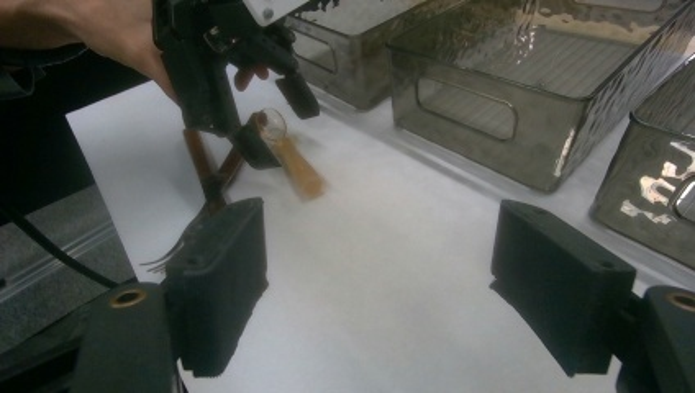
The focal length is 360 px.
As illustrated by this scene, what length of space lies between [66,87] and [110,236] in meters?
0.489

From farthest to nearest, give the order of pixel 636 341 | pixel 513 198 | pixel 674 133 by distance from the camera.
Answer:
pixel 513 198 → pixel 674 133 → pixel 636 341

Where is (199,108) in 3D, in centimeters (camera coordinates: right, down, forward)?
(-9.7, -5.8, 23.4)

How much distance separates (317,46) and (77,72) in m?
1.083

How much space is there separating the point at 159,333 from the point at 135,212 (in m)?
0.289

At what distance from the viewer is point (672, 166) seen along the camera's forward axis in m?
0.173

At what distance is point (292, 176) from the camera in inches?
11.66

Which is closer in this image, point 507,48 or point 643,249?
point 643,249

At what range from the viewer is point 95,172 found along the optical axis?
0.351 meters

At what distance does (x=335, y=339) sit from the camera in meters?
0.199

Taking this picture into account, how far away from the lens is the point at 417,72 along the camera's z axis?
0.881ft

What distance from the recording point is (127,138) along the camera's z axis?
38.8 centimetres

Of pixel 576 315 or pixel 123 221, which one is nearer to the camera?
pixel 576 315

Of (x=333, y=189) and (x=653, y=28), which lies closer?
(x=333, y=189)

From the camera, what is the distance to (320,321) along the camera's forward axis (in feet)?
0.683

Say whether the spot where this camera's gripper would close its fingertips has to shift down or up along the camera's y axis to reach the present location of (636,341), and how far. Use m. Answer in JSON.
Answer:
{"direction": "down", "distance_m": 0.019}

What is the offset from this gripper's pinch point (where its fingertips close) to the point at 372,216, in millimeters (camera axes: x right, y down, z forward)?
(10, 8, 146)

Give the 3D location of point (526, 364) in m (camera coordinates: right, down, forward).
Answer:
(0.090, 0.084, 0.176)

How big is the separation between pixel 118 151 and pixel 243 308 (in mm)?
368

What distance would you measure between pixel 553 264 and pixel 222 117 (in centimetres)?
22.1

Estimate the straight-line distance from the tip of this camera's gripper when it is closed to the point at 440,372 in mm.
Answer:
113

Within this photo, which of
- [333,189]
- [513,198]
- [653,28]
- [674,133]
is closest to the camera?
[674,133]

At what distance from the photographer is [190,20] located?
218 mm

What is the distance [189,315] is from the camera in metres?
0.067

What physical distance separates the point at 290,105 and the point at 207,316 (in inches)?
10.80

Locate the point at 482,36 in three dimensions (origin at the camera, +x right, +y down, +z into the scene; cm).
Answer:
(14.1, -16.6, 36.9)

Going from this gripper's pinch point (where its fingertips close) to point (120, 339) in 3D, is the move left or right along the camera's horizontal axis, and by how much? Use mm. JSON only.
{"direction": "left", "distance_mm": 43}
